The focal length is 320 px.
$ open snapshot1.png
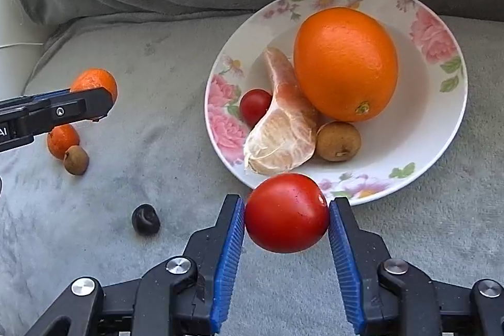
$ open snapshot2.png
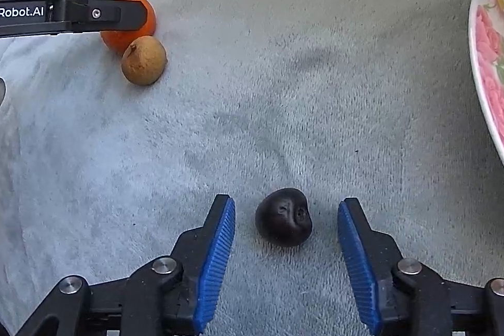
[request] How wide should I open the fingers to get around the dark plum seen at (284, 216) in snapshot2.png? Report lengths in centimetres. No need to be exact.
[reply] 2
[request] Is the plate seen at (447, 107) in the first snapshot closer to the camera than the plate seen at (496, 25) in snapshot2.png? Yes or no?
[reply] No.
